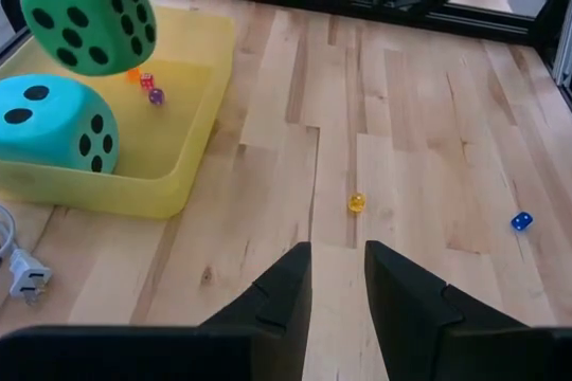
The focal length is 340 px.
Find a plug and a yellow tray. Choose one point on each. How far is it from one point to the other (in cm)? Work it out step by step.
Plug: pixel (32, 274), depth ≈ 24.7 cm
Yellow tray: pixel (144, 191), depth ≈ 26.2 cm
Difference across the image ≈ 9.7 cm
Depth difference = 26.2 - 24.7 = 1.5 cm
Distance = √(difference across the image² + depth difference²) = √(9.7² + 1.5²) = 9.8 cm
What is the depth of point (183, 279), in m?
0.27
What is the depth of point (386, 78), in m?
0.48
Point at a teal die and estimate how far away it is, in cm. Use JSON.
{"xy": [41, 121], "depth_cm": 25.1}
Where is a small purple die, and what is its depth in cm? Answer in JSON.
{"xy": [156, 95], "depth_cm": 38.5}
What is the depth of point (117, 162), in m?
0.33
